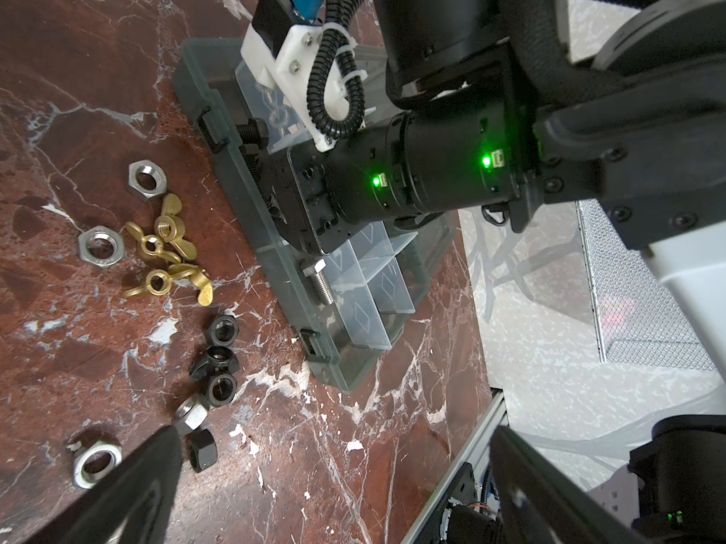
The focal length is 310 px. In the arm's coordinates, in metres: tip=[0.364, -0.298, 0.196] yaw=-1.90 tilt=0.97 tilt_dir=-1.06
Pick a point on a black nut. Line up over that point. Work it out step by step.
Black nut: at (202, 444)
Going straight down, the gripper lands at: (158, 384)
Gap right in the picture ≈ 0.027 m
Gap up in the picture ≈ -0.039 m
Picture right, in the arm's axes = (cos(yaw), sin(yaw)) = (cos(-1.90), sin(-1.90)) = (-0.323, -0.946)
Picture up, in the arm's axes = (-sin(yaw), cos(yaw)) = (0.946, -0.323)
Move = gap right × picture right + gap up × picture up = 0.027 × (-0.323, -0.946) + (-0.039) × (0.946, -0.323) = (-0.046, -0.013) m
Goal = tip + move = (0.364, -0.298) + (-0.046, -0.013) = (0.318, -0.311) m
Length of the move = √((-0.046)² + (-0.013)²) = 0.048 m
Lined up before moving (within 0.02 m)? 0.048 ≥ 0.02, so no
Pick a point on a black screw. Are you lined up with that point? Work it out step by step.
Black screw: at (620, 214)
Going straight down, the gripper lands at: (158, 384)
Gap right in the picture ≈ 0.086 m
Gap up in the picture ≈ 0.075 m
Picture right, in the arm's axes = (cos(yaw), sin(yaw)) = (cos(-1.90), sin(-1.90)) = (-0.323, -0.946)
Picture up, in the arm's axes = (-sin(yaw), cos(yaw)) = (0.946, -0.323)
Move = gap right × picture right + gap up × picture up = 0.086 × (-0.323, -0.946) + 0.075 × (0.946, -0.323) = (0.043, -0.106) m
Goal = tip + move = (0.364, -0.298) + (0.043, -0.106) = (0.407, -0.404) m
Length of the move = √(0.043² + (-0.106)²) = 0.114 m
Lined up (within 0.02 m)? 0.114 ≥ 0.02, so no
